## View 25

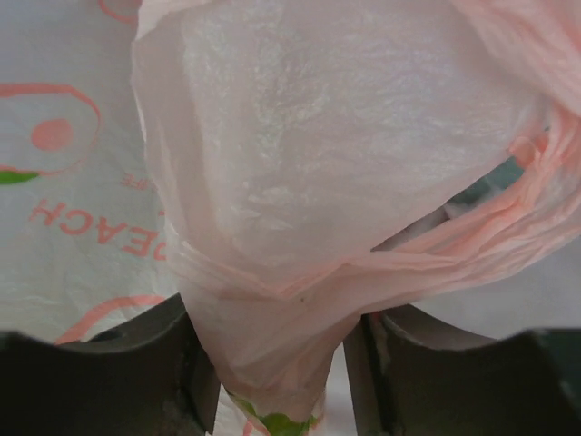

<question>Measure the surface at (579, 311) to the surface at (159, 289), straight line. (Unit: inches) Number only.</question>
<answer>8.6</answer>
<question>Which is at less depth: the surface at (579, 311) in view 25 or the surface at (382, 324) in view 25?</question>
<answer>surface at (382, 324) in view 25</answer>
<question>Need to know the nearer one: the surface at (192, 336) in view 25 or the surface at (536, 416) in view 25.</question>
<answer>surface at (536, 416) in view 25</answer>
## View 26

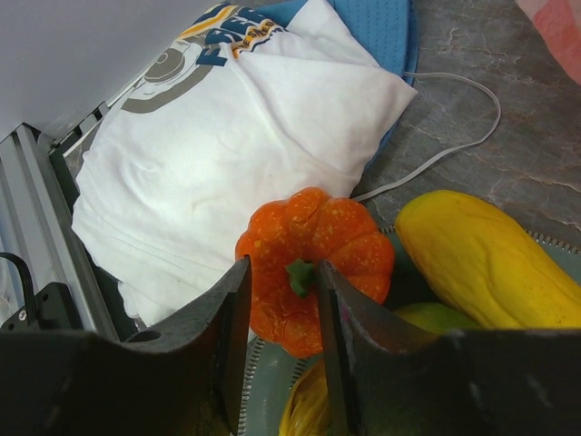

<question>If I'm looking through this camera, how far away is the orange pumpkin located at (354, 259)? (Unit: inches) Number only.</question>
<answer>6.0</answer>
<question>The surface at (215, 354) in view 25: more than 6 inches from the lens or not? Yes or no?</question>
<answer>No.</answer>
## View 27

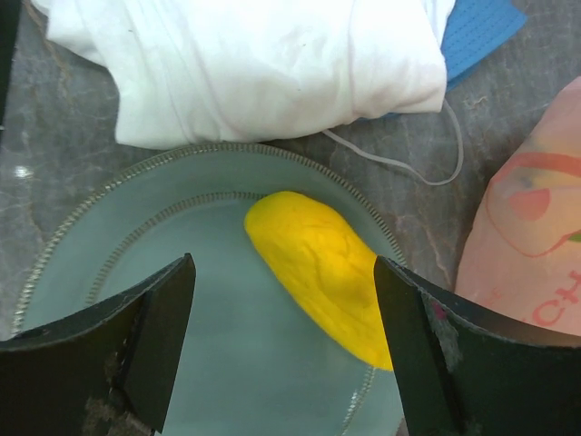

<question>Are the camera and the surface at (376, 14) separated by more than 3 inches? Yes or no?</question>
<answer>Yes.</answer>
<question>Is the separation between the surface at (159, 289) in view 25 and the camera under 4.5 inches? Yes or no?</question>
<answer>No.</answer>
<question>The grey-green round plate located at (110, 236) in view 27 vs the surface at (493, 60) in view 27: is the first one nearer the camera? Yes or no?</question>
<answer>Yes.</answer>
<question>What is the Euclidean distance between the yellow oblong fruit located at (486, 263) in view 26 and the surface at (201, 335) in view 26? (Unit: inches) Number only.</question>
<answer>4.7</answer>
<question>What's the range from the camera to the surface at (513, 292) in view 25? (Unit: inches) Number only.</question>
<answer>6.7</answer>
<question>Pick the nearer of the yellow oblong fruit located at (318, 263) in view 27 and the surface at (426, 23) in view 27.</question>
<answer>yellow oblong fruit located at (318, 263) in view 27</answer>
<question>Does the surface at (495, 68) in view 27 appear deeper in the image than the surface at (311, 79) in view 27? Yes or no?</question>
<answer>Yes.</answer>
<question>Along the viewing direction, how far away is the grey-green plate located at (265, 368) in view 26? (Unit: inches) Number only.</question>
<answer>7.9</answer>
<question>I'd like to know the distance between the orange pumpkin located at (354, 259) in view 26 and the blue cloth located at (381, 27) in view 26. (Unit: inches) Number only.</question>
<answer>6.8</answer>
